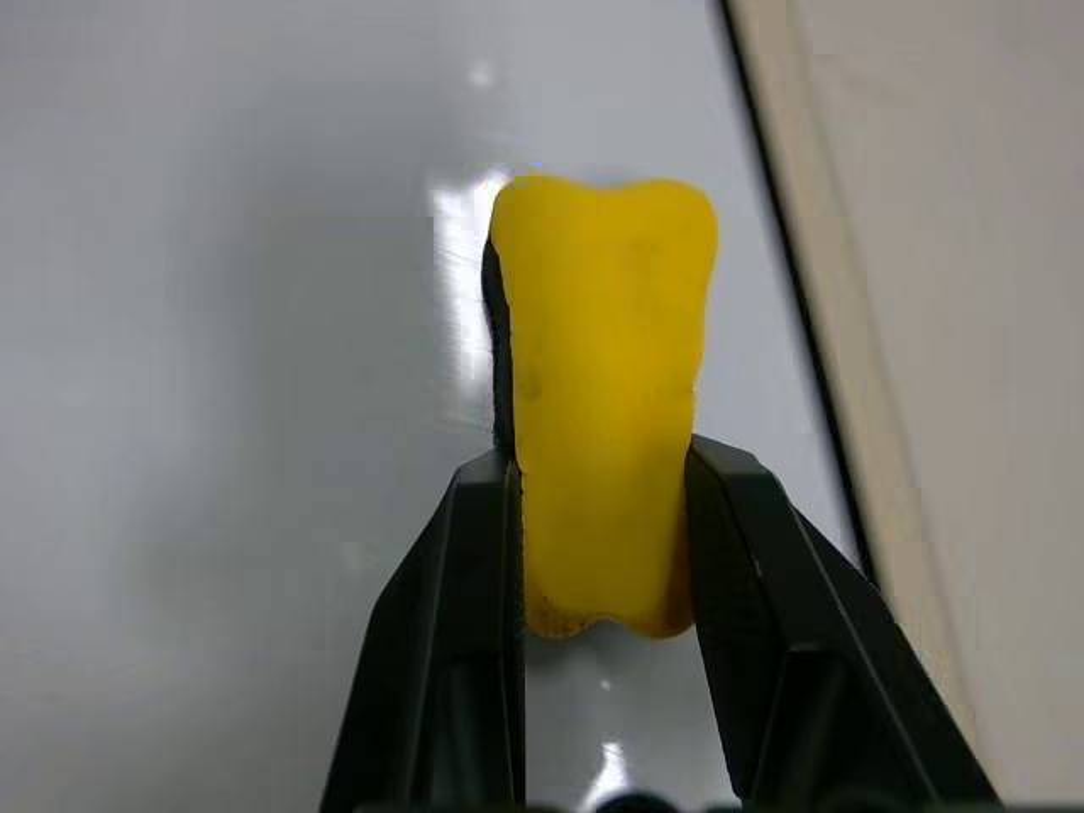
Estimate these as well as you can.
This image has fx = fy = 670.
- What's the range from the camera to the eraser?
- 0.090 m
- What's the actual width across the eraser?
- 0.029 m
- So how long's the eraser?
- 0.063 m
